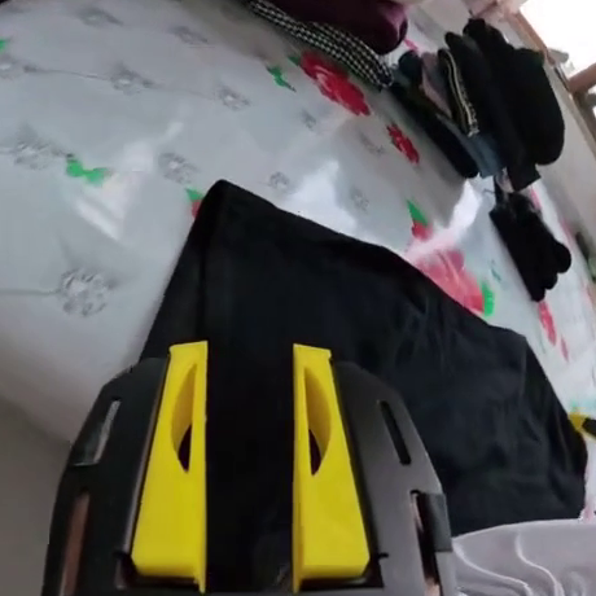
(1) how far away is pixel (465, 328) from the camera in this shot
Solution: Roughly 0.477 meters
(2) how far away is pixel (187, 213) from the camera in this shot
Solution: Roughly 0.284 meters
(3) how far away is pixel (573, 474) from the camera in this shot
Solution: Roughly 0.584 meters
(4) how far away is pixel (411, 402) from the camera in this shot
Solution: Roughly 0.358 meters
(5) how far away is pixel (416, 249) from the camera in this shot
Solution: Roughly 0.490 meters
(6) how far away is pixel (64, 192) from the camera in this shot
Solution: Roughly 0.222 meters
(7) Tell me how far it is between pixel (187, 213) and pixel (465, 328).
Solution: Roughly 0.389 meters
